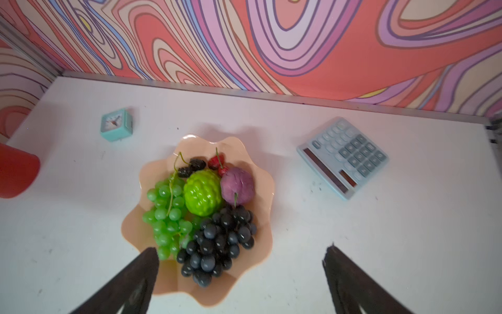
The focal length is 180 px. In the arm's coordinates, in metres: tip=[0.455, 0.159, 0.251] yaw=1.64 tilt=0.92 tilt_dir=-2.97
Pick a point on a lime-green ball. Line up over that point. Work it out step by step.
Lime-green ball: pixel (201, 189)
Spot straight below the gripper: (256, 249)
Gap right in the image ≈ -0.085 m
Gap up in the image ≈ 0.082 m
Image right, in the arm's axes = (cos(yaw), sin(yaw)) = (cos(1.64), sin(1.64)) = (-0.069, 0.998)
Image up, in the arm's axes = (-sin(yaw), cos(yaw)) = (-0.998, -0.069)
Move = gap right * image right + gap up * image up = -0.085 * (-0.069, 0.998) + 0.082 * (-0.998, -0.069) = (-0.076, -0.090) m
Goal = tip + move = (0.455, 0.159) + (-0.076, -0.090) = (0.379, 0.069) m
Distance to move = sqrt((-0.076)^2 + (-0.090)^2) = 0.118 m
Lined up already (within 0.02 m)? 0.118 >= 0.02, so no
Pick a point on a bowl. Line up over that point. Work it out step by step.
Bowl: pixel (194, 146)
Spot straight below the gripper: (256, 249)
Gap right in the image ≈ -0.115 m
Gap up in the image ≈ 0.168 m
Image right, in the arm's axes = (cos(yaw), sin(yaw)) = (cos(1.64), sin(1.64)) = (-0.069, 0.998)
Image up, in the arm's axes = (-sin(yaw), cos(yaw)) = (-0.998, -0.069)
Move = gap right * image right + gap up * image up = -0.115 * (-0.069, 0.998) + 0.168 * (-0.998, -0.069) = (-0.160, -0.126) m
Goal = tip + move = (0.455, 0.159) + (-0.160, -0.126) = (0.295, 0.033) m
Distance to move = sqrt((-0.160)^2 + (-0.126)^2) = 0.204 m
Lined up already (within 0.02 m)? 0.204 >= 0.02, so no
